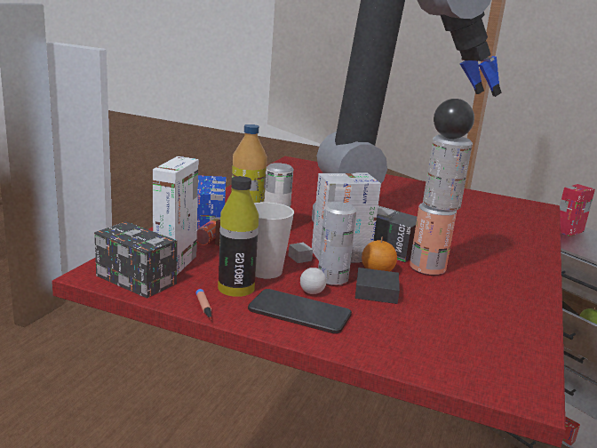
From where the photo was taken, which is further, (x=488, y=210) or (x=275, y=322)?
(x=488, y=210)

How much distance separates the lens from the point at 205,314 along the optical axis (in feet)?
2.958

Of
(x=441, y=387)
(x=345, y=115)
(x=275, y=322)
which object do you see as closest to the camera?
(x=441, y=387)

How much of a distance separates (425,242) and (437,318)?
0.170 m

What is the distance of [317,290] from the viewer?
969mm

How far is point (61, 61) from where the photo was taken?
2.403m

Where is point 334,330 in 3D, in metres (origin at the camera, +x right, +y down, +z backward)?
(0.052, 0.153, -0.875)

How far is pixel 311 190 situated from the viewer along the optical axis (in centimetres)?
150.1

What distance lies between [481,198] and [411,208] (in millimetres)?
232

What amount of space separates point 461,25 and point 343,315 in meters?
0.663

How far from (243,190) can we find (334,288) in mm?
234

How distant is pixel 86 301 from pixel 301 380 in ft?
4.840

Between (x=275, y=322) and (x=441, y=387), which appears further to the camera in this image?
(x=275, y=322)

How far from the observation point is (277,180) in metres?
1.174

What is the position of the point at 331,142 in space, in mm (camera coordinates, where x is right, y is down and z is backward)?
(69, -168, -1254)

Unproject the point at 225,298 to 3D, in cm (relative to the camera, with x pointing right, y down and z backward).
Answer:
(-11.5, 11.6, -95.2)

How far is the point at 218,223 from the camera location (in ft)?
3.694

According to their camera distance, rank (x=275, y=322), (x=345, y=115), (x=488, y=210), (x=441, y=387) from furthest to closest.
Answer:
1. (x=488, y=210)
2. (x=345, y=115)
3. (x=275, y=322)
4. (x=441, y=387)

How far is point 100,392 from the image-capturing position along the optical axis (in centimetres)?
214.4

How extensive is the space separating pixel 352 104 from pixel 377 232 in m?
0.256

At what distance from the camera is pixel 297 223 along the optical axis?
128.2 centimetres

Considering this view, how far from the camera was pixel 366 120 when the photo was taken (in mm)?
1193
